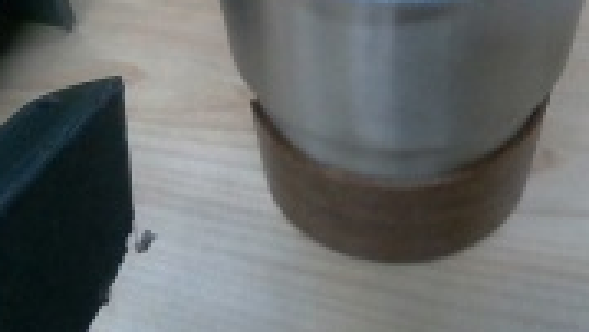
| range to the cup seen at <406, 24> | 10.5 cm. |
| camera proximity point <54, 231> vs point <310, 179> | Point <54, 231>. |
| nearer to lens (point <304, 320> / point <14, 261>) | Point <14, 261>. |
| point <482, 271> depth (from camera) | 16.2 cm. |
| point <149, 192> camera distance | 18.4 cm. |
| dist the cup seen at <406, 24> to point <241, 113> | 9.7 cm. |
